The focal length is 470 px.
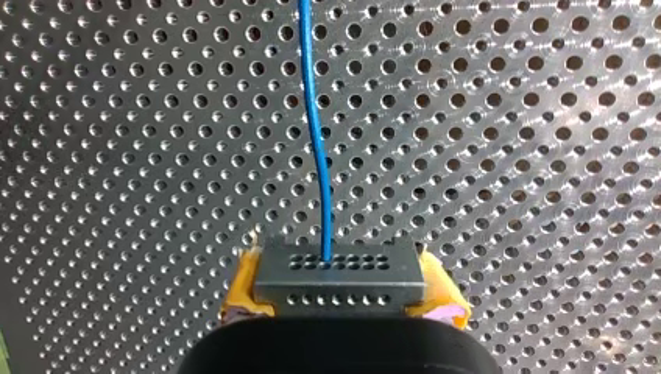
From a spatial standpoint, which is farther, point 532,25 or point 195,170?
point 195,170

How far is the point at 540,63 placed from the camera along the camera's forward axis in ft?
0.858

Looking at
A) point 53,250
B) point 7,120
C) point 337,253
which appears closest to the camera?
point 337,253

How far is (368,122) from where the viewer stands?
0.290 meters

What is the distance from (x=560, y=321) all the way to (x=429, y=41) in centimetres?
20.9

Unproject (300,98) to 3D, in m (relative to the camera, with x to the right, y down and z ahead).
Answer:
(-0.020, -0.063, 0.291)

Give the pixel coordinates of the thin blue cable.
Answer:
[315,133]

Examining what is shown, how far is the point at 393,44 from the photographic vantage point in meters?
0.269

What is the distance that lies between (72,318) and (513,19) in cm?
40.4

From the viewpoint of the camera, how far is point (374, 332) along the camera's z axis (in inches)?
3.38

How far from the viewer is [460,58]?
0.269 meters

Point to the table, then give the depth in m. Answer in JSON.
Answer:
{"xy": [117, 156], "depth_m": 0.330}

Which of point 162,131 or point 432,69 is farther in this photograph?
point 162,131

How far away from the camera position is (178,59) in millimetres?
294

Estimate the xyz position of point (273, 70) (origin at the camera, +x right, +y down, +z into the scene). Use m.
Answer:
(-0.036, -0.079, 0.287)

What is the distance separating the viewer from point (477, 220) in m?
0.309

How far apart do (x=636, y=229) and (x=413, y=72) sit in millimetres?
167

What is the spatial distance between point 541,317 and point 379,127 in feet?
0.570

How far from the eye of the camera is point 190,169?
0.324 m
